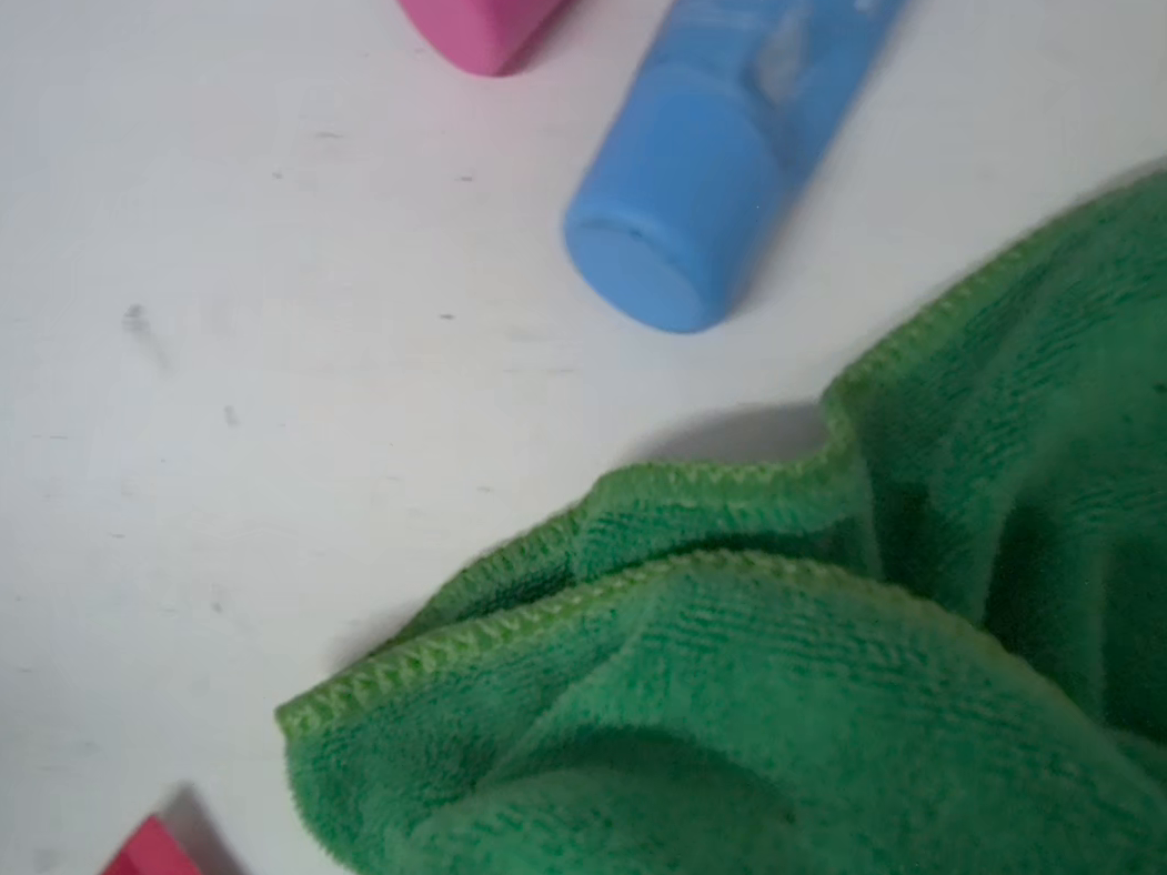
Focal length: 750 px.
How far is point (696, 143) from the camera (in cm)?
10.7
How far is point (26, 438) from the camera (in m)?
0.148
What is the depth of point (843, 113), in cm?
12.3
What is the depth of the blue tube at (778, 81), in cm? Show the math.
Physical size ≈ 3.1 cm
Endpoints: (665, 21), (842, 116)
Size in the image = √((842 − 665)² + (116 − 21)²) = 201 px
Distance from the camera = focal length × physical size / size in the image = 750 × 3.1 / 201 = 11.6 cm
